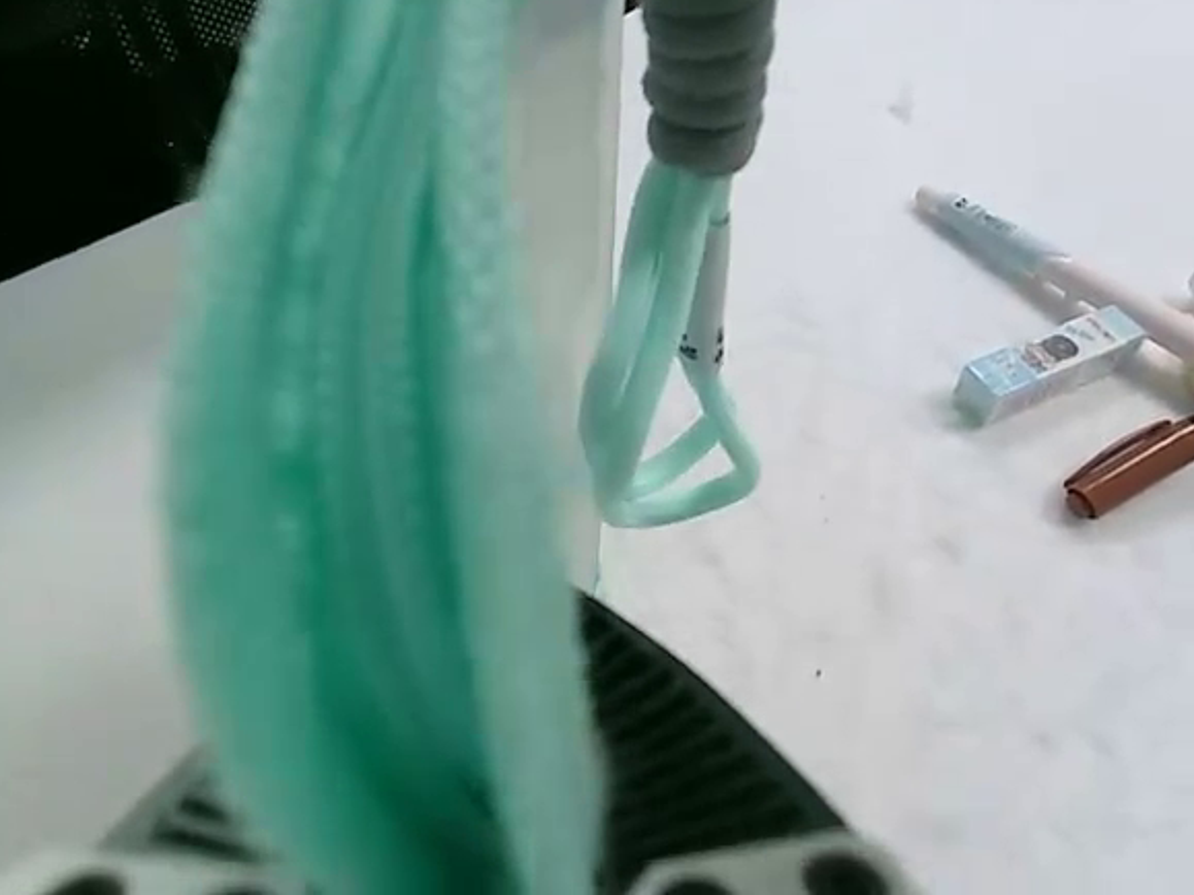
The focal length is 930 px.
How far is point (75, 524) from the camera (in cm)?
32.4
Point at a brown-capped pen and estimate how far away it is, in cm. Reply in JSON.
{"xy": [1151, 452], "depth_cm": 27.0}
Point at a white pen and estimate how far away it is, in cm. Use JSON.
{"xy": [982, 234], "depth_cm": 35.5}
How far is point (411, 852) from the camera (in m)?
0.12
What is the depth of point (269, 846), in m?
0.11
